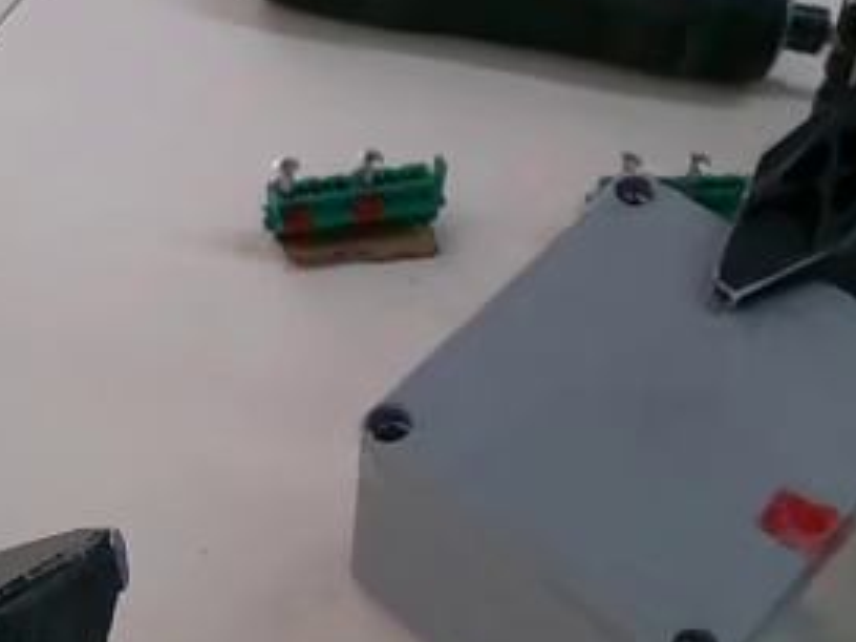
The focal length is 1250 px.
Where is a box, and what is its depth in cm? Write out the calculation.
Location: (640, 495)
Endpoints: (464, 328), (797, 597)
Size in pixels = sqrt((797 - 464)^2 + (597 - 328)^2) = 428 px
True size: about 7.1 cm
Distance from the camera = focal length * true size / size in pixels = 1250 * 7.1 / 428 = 20.7 cm
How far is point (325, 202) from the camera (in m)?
0.31
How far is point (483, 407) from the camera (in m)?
0.21
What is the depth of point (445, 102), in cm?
37.0
